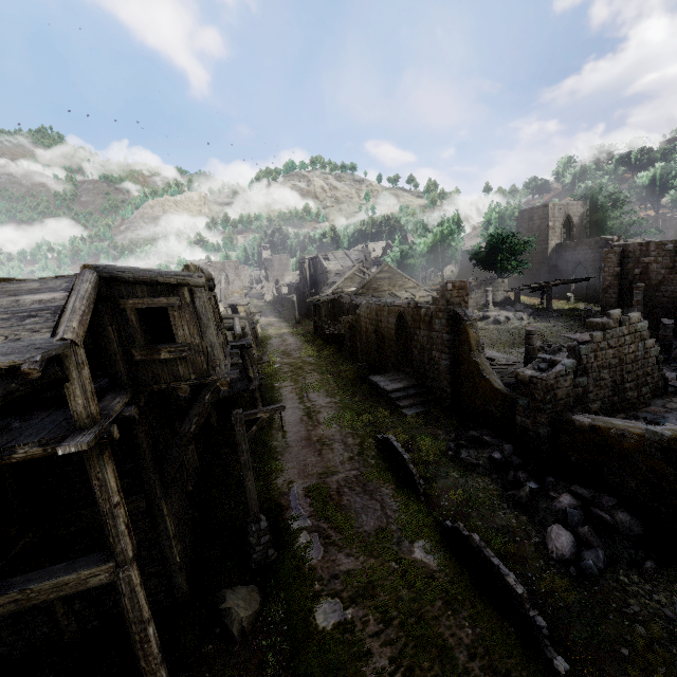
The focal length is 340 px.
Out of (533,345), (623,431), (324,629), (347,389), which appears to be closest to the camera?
(324,629)

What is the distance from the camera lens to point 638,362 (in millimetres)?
14195

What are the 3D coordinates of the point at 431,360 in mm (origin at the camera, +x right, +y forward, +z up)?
(5306, 19406, -1243)

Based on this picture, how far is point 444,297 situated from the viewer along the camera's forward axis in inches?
664

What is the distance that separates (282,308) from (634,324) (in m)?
63.6

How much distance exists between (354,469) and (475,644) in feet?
22.4

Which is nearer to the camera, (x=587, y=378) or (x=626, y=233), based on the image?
(x=587, y=378)

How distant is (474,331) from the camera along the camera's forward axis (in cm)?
1608

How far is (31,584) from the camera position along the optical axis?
20.5ft

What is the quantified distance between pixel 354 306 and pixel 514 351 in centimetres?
1594

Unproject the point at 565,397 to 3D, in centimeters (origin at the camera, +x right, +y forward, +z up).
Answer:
(831, 1240, -215)

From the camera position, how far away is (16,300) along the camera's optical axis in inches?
268

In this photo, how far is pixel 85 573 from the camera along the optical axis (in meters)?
6.47

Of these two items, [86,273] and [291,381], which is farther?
[291,381]

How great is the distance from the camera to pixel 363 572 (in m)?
9.55

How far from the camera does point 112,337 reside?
8000mm

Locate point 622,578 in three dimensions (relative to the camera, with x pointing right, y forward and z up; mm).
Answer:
(7624, 9086, -6431)

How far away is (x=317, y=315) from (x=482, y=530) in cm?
3342

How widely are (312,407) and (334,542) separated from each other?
9.76 m

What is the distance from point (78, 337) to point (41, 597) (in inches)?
193

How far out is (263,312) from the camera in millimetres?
70562

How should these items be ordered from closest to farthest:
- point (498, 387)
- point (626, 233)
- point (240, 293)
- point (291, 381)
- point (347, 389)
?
point (498, 387)
point (347, 389)
point (291, 381)
point (626, 233)
point (240, 293)
